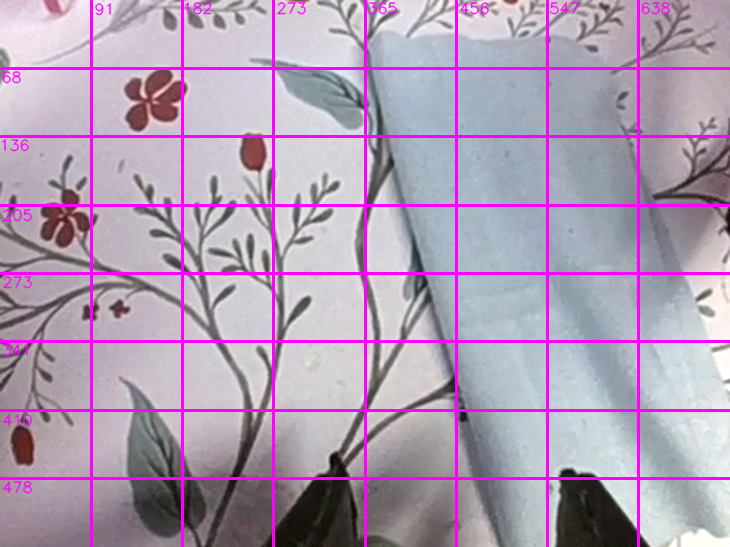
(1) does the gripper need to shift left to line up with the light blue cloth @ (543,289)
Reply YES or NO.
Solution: NO
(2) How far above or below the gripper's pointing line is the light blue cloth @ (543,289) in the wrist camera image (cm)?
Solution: up by 0.6 cm
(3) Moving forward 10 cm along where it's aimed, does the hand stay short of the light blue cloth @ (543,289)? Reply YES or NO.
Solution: NO
